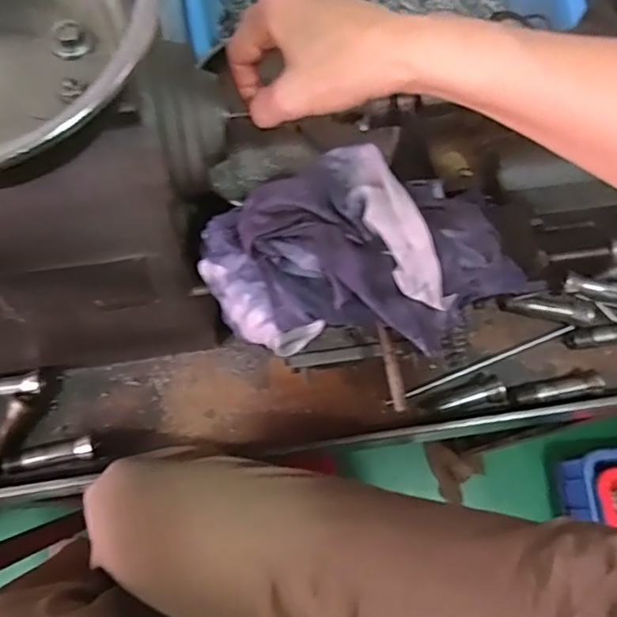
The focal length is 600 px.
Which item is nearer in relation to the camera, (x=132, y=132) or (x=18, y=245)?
(x=132, y=132)

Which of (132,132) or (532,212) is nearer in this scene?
(132,132)

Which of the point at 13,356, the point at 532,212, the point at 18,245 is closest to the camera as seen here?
the point at 18,245

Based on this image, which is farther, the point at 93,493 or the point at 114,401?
the point at 114,401

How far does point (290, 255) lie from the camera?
327mm

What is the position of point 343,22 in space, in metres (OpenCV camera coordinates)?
(0.017, -0.139, 0.293)

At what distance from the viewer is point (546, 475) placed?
3.889 feet

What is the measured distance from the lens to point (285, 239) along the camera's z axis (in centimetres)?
32.4

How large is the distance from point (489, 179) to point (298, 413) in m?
0.25

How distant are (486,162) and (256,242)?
22.0cm

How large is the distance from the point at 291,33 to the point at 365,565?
296 mm

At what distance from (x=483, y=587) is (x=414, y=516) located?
0.06m

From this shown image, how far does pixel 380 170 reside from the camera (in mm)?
319

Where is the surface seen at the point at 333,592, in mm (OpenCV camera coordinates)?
(15, 166, 350)

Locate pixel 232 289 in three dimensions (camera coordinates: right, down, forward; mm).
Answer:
(-45, -11, 353)

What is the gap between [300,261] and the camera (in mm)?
328

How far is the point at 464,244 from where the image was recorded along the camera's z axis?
0.33m

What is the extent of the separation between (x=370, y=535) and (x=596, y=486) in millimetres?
839

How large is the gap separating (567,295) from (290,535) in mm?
361

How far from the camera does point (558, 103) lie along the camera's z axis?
258 millimetres

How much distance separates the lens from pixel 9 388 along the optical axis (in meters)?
0.52

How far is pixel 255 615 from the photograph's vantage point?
35.4 centimetres

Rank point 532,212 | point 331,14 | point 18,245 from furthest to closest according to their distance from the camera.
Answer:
point 532,212 > point 18,245 > point 331,14
